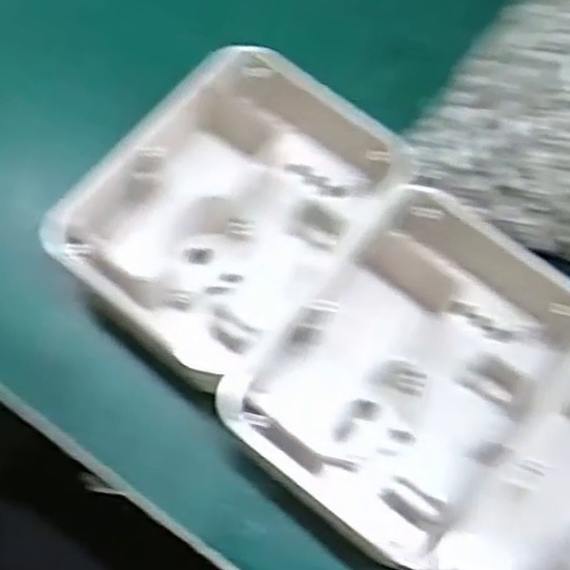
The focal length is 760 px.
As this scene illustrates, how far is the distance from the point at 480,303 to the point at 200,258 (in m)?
0.125

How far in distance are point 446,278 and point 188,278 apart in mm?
109

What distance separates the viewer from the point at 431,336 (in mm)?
327

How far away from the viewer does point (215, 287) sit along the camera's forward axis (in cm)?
32.9

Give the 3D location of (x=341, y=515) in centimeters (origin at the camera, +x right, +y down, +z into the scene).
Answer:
(2.1, 8.8, 29.0)

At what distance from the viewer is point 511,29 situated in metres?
0.335

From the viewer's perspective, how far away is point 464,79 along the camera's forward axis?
34.3 centimetres

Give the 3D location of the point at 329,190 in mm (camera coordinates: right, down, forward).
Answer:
(20, -44, 350)

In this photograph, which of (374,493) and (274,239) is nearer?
(374,493)

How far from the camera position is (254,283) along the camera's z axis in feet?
1.071

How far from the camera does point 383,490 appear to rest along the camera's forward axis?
29.6cm

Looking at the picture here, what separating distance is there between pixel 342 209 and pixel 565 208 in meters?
0.094

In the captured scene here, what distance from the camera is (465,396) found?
0.314 meters

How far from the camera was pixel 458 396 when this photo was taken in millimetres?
315

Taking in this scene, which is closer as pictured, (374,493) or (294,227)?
(374,493)

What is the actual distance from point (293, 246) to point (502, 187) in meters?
0.094

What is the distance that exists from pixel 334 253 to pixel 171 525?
0.426 feet

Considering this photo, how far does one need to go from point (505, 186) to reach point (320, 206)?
8.0 cm

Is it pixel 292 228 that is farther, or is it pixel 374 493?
pixel 292 228

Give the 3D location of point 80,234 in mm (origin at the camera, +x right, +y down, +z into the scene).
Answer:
(-82, -20, 303)

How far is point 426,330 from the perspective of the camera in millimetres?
327
